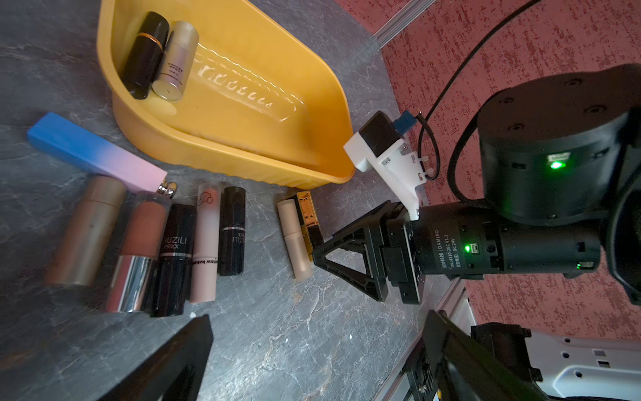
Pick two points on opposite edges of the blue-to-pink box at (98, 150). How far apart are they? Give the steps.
Actual span ≈ 2.3 cm
Edge pixels: (87, 171), (104, 139)
Apparent span = √((104 - 87)² + (171 - 139)²) = 36 px
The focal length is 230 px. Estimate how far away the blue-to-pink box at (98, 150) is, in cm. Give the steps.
Depth = focal length · actual span / apparent span = 230 · 2.3 / 36 = 14.7 cm
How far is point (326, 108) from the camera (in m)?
0.321
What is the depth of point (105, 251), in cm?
15.4
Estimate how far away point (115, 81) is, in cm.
12.7
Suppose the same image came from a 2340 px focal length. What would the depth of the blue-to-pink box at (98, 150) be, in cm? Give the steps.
Depth = focal length · actual span / apparent span = 2340 · 2.3 / 36 = 149.5 cm
